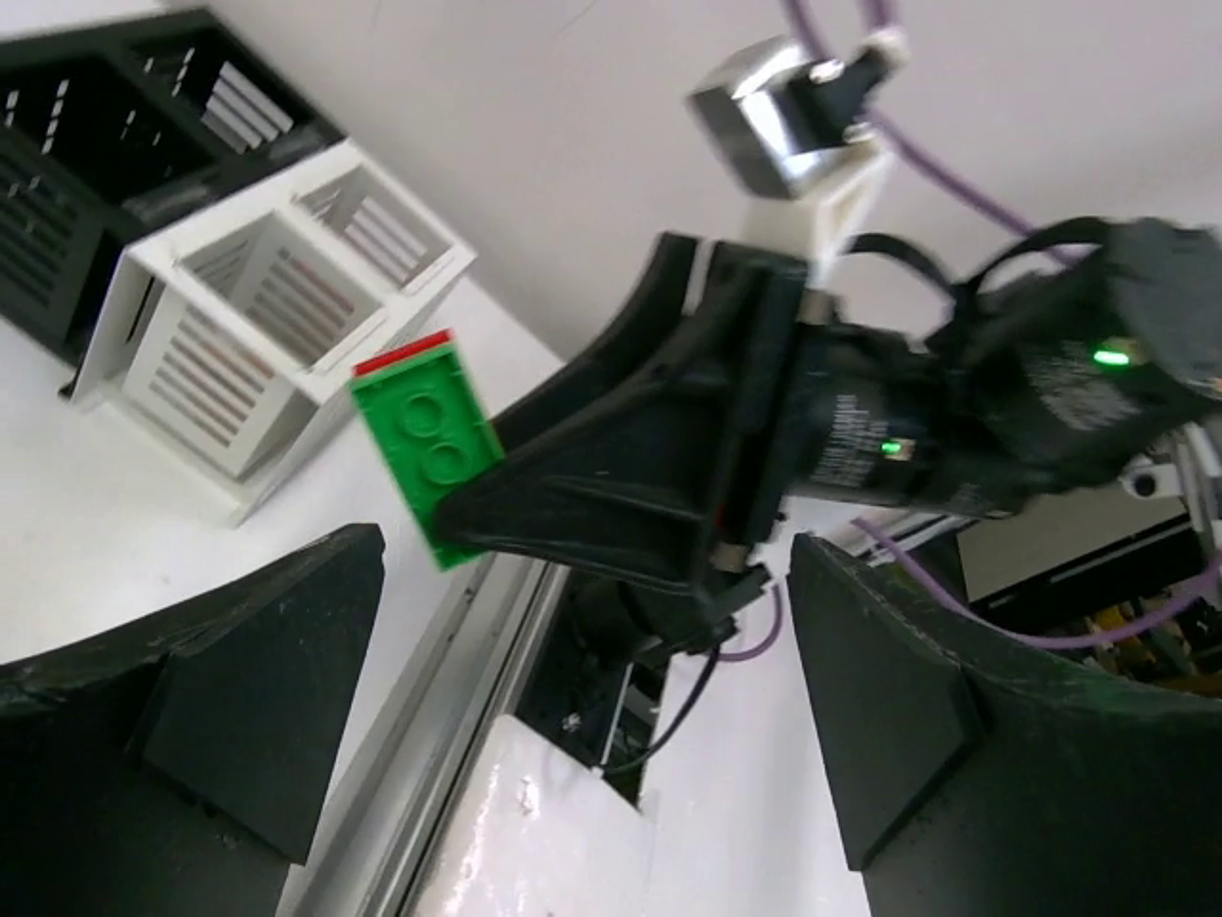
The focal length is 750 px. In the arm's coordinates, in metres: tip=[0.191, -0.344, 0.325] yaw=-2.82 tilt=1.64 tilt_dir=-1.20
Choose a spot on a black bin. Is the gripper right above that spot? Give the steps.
Black bin: at (98, 153)
Going straight down, the gripper lands at: (149, 885)
Gap right in the image ~ -0.180 m
Gap up in the image ~ 0.312 m
Image right, in the arm's axes = (cos(yaw), sin(yaw)) = (cos(-2.82), sin(-2.82)) = (-0.949, -0.316)
Image up, in the arm's axes = (-sin(yaw), cos(yaw)) = (0.316, -0.949)
Move = gap right * image right + gap up * image up = -0.180 * (-0.949, -0.316) + 0.312 * (0.316, -0.949) = (0.269, -0.239) m
New position = tip + move = (0.191, -0.344) + (0.269, -0.239) = (0.460, -0.583) m
Length of the move = sqrt(0.269**2 + (-0.239)**2) = 0.360 m
Lined up (within 0.02 m)? 0.360 >= 0.02, so no
